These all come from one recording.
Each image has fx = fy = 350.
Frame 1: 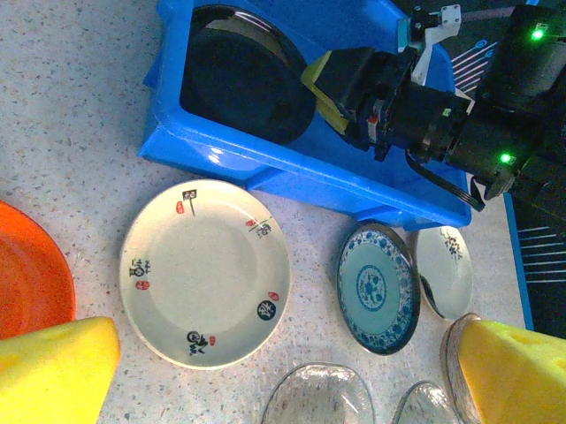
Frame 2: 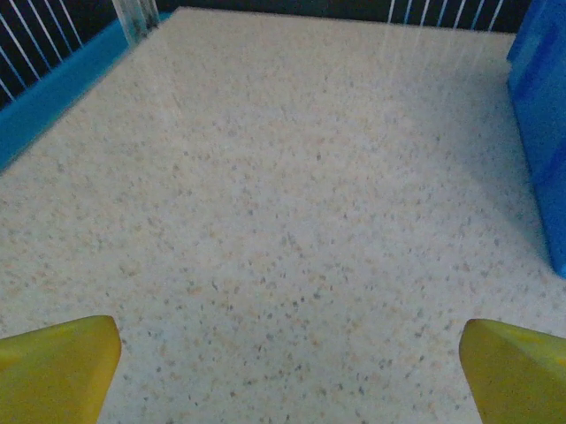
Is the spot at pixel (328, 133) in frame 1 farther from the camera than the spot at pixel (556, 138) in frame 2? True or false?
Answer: True
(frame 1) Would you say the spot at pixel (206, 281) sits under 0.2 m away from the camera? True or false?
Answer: False
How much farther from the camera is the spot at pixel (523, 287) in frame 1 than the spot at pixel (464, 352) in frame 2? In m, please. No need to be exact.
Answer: 0.61 m
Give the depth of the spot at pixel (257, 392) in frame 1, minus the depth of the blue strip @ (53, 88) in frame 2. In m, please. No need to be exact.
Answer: -0.06 m
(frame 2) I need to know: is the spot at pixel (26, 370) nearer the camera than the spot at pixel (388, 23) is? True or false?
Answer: True
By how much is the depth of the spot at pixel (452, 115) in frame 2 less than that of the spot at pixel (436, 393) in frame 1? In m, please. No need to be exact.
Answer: 0.16 m
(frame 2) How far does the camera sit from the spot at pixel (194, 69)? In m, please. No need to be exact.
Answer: 0.34 m
